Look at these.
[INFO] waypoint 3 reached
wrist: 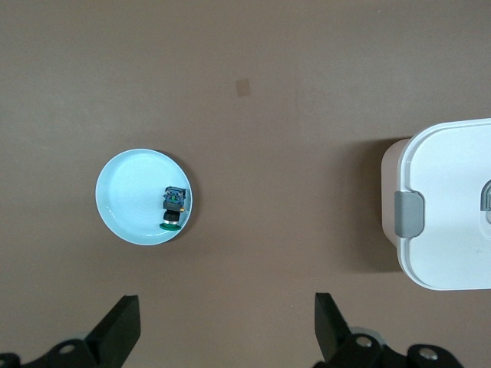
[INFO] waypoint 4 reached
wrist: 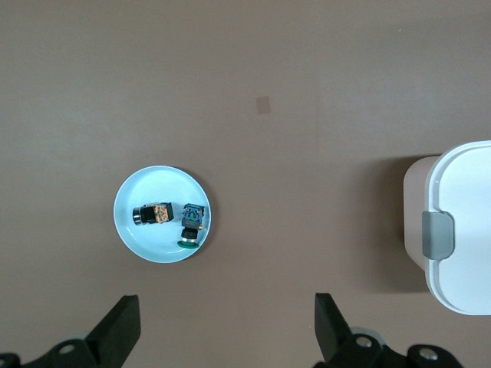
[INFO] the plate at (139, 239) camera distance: 583 mm.
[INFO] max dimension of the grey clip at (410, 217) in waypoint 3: 68 mm.
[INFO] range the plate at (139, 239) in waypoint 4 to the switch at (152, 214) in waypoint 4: 75 mm.
